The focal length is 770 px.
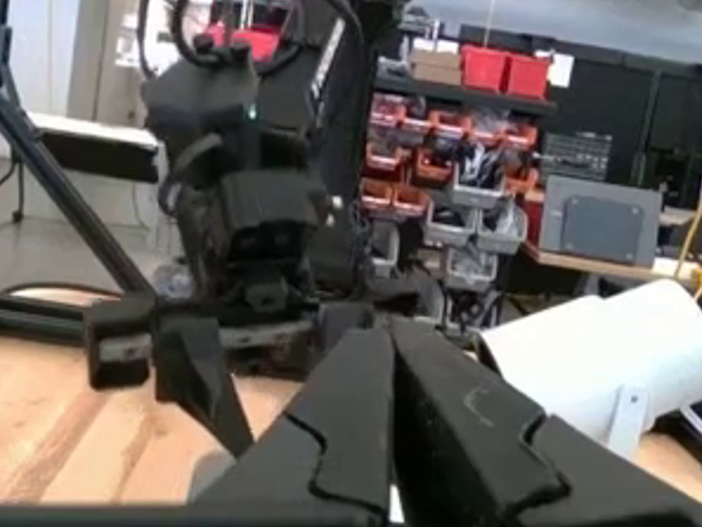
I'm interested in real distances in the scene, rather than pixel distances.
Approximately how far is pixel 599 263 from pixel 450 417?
7.729ft

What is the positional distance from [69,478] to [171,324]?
19.9 cm

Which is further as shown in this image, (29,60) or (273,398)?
(29,60)

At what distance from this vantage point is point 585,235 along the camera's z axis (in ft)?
7.71

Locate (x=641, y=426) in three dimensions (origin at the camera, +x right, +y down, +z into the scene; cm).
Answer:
(19.8, 11.1, 54.2)

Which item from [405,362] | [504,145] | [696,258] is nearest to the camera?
[405,362]

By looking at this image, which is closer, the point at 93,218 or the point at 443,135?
the point at 93,218

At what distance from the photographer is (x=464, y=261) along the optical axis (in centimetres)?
231.6

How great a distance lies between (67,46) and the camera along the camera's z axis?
14.959 feet

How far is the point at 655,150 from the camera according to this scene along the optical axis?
4.57 m

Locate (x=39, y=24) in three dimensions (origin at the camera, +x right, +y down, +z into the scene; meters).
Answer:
(-1.921, -1.467, 4.522)

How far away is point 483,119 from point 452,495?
2.31 meters

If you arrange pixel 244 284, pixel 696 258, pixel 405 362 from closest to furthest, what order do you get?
pixel 405 362 → pixel 244 284 → pixel 696 258

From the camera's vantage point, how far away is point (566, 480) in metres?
0.06

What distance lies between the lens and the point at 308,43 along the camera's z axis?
1.789ft

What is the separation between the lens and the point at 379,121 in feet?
7.56

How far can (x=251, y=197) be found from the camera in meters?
0.38

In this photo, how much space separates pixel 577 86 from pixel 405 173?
261.1 cm

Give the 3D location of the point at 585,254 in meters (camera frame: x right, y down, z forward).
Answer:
(0.703, -0.032, 2.353)

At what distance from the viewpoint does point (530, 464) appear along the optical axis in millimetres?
67

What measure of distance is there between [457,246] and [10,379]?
1772 mm

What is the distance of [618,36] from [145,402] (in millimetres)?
4721

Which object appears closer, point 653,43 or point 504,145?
point 504,145
